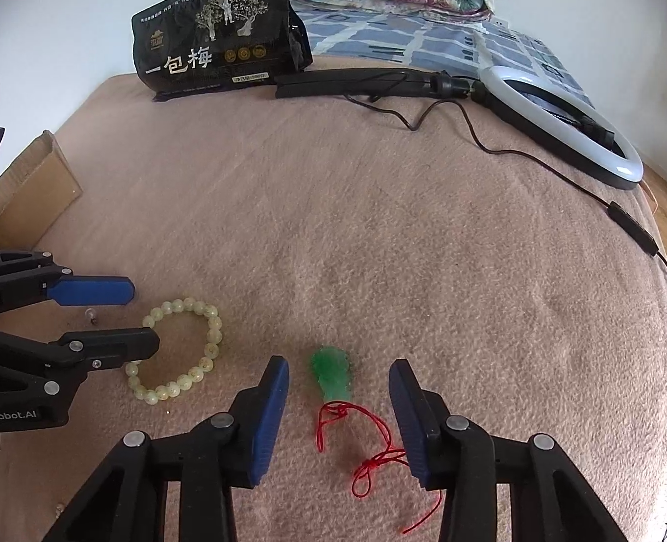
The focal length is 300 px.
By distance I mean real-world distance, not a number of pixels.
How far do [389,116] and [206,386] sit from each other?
10.33 inches

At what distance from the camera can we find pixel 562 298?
14.8 centimetres

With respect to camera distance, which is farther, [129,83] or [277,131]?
[129,83]

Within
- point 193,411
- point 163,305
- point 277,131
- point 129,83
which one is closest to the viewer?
point 193,411

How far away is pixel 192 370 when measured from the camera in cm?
13.2

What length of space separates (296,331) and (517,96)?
1.037 feet

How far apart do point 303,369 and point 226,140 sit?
0.215m

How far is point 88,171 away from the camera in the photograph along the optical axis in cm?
25.4

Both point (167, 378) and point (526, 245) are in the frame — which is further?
point (526, 245)

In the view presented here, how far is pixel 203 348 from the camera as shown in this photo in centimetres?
14.2

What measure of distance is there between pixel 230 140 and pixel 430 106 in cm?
19.7

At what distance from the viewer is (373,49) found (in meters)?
0.419

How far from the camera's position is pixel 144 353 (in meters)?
0.130

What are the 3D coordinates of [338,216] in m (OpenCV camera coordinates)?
(0.003, -0.034, 0.186)

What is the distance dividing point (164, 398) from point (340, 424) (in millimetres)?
89

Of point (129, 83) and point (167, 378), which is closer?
point (167, 378)

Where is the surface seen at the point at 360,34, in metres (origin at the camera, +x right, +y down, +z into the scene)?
(0.055, -0.499, 0.491)

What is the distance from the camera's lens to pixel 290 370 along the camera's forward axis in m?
0.136

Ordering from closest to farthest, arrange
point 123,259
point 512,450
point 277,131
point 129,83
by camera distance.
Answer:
point 512,450
point 123,259
point 277,131
point 129,83

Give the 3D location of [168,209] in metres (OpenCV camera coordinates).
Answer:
(-0.124, -0.048, 0.200)

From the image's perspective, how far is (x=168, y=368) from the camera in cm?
13.7

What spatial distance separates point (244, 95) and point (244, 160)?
140 millimetres

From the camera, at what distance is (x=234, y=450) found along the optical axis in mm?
66
